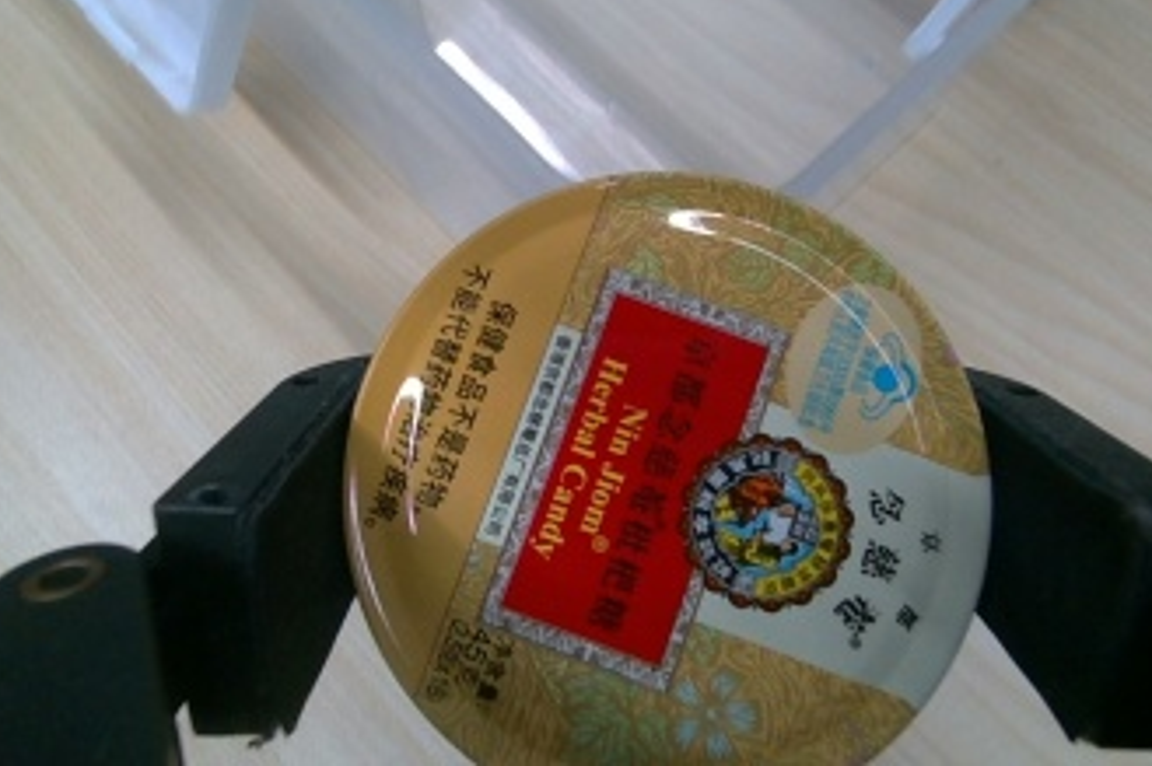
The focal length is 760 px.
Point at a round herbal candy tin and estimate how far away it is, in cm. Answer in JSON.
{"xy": [670, 494], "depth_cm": 7.1}
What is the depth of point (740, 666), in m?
0.069
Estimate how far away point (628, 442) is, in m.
0.072
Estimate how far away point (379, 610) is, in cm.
7.0
